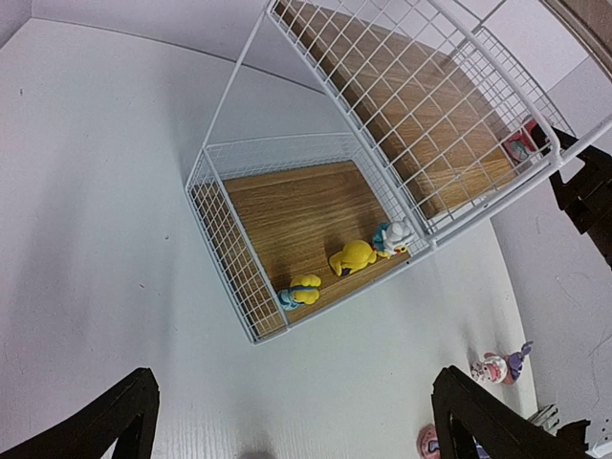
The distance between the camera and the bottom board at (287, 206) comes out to 427 mm.
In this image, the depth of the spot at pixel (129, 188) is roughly 339 mm.
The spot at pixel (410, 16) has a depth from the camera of 516 mm.
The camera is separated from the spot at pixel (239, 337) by 324 mm.
